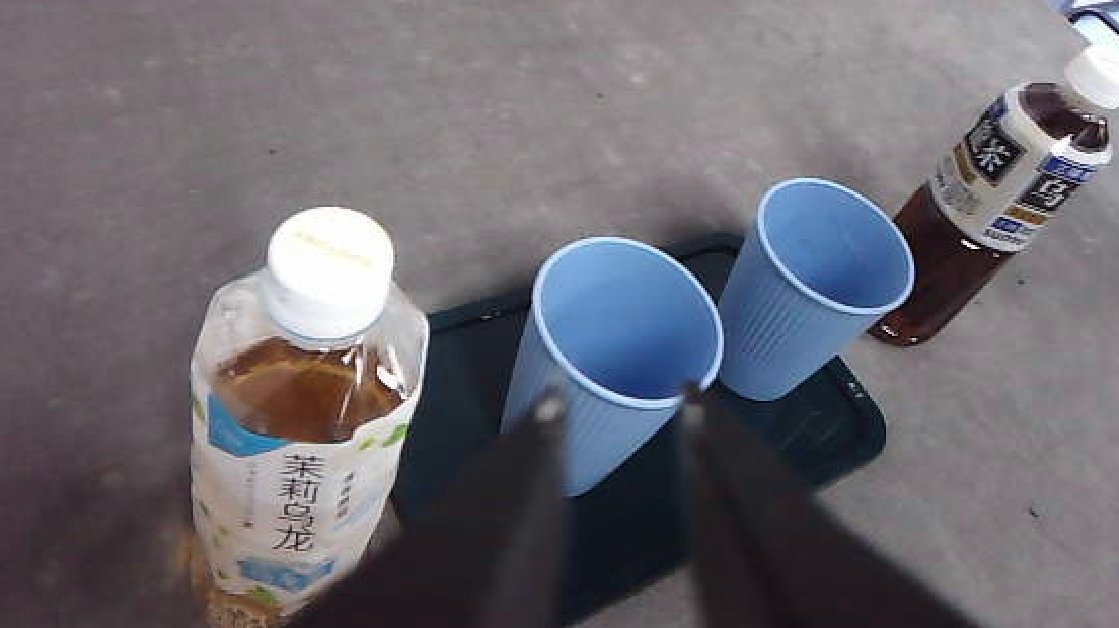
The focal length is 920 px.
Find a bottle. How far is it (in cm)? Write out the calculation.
Pixel: (1040, 140)
Edges: (952, 150), (1036, 232)
Size in the image = sqrt((1036 - 952)^2 + (232 - 150)^2) = 117 px
Actual size: about 5.9 cm
Distance from the camera = focal length * actual size / size in the image = 920 * 5.9 / 117 = 46.4 cm
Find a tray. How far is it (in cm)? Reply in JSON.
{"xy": [828, 428], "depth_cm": 50.9}
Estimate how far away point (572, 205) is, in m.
0.564
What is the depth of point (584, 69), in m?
0.656
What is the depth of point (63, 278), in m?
0.426
